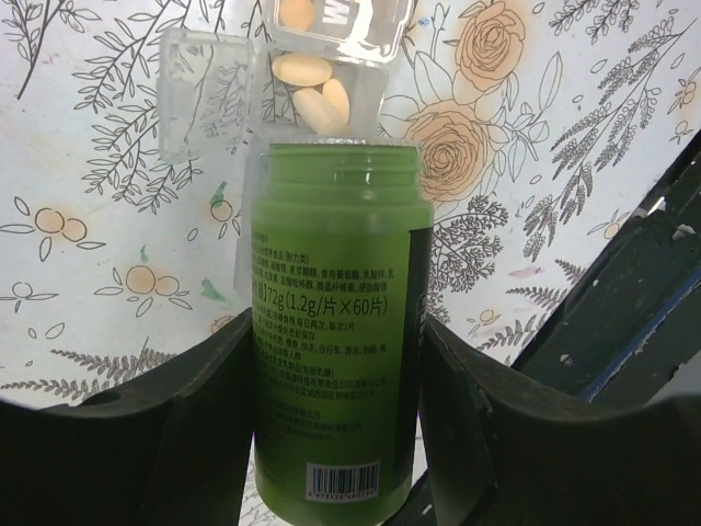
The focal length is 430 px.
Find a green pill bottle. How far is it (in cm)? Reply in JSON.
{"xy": [342, 219], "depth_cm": 9.5}
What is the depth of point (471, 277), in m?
0.203
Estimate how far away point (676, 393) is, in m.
0.290
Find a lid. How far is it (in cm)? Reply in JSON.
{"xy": [205, 71], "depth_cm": 13.6}
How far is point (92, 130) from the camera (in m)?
0.137
